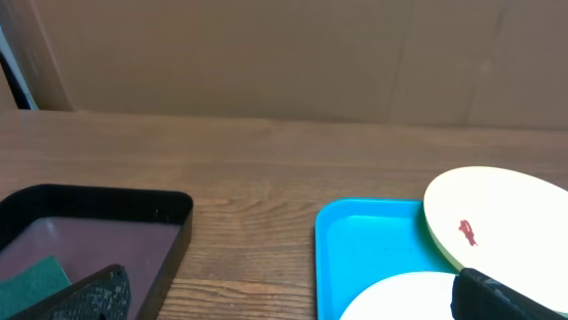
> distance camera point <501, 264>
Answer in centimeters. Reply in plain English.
The scene depth at point <501, 264> is 30.8 cm.
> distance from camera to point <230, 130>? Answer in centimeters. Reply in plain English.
The distance between the lens and point <230, 130> is 57.2 cm.
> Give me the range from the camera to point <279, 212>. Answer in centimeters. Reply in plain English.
The estimated depth of point <279, 212> from the camera is 38.2 cm.
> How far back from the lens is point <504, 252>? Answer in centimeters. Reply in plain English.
Point <504, 252> sits 32.0 cm from the camera.
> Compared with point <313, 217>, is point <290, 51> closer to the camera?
No.
